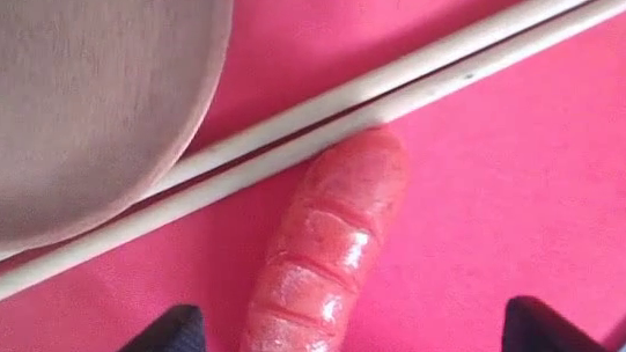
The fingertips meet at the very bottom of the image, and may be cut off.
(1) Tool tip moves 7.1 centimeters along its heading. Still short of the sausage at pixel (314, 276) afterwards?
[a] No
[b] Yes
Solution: [a]
